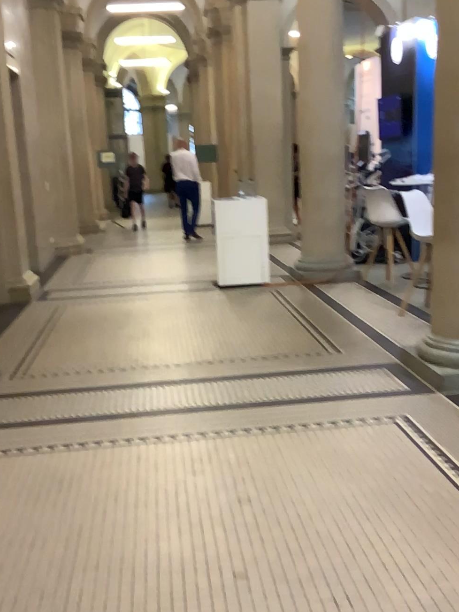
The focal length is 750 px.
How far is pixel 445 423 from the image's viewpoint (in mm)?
4028

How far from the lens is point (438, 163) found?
4.49 meters

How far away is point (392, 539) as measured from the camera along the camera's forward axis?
2.86 metres

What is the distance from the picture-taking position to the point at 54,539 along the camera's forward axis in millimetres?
2971

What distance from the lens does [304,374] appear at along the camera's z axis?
4909mm

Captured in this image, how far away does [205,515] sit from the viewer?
313 centimetres

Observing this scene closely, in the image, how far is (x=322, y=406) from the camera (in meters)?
4.42

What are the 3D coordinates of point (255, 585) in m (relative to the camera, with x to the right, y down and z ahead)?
(0.09, 0.97, 2.60)

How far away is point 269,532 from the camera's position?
2.96m

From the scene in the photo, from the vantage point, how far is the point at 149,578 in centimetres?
267
